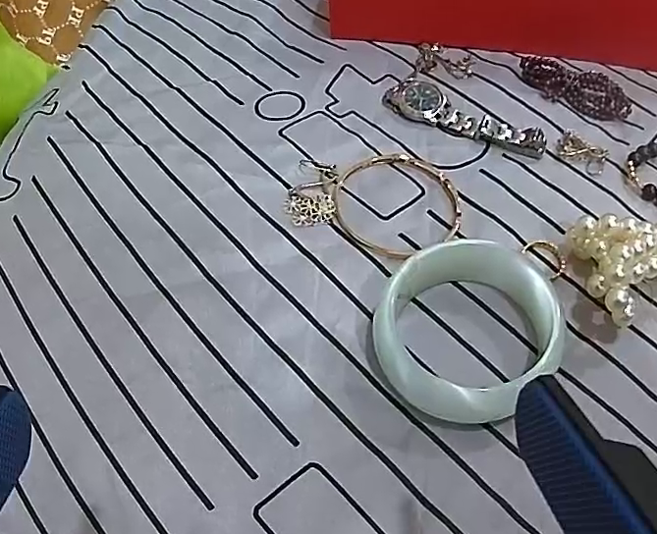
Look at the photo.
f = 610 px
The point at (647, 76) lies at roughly 320 mm from the camera.
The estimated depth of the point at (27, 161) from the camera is 288 mm.
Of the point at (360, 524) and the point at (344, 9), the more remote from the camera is the point at (344, 9).
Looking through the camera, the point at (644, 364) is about 217 mm away.
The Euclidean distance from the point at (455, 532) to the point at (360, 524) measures 31 mm.
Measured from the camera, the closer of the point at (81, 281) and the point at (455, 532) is the point at (455, 532).
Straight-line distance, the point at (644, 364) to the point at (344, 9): 250 mm.
